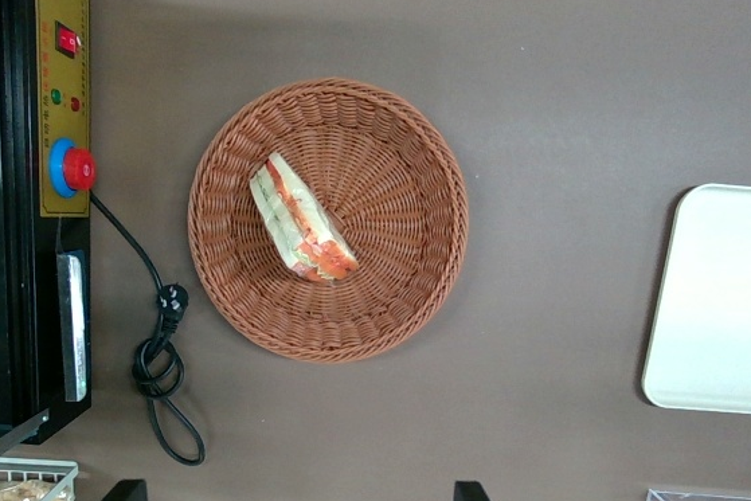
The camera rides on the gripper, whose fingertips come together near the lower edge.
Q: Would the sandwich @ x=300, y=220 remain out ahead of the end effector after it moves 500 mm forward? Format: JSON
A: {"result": false}
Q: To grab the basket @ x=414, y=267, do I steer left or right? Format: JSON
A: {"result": "right"}
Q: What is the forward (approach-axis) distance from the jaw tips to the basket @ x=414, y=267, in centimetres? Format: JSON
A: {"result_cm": 43.8}
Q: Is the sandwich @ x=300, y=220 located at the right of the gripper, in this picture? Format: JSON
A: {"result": false}
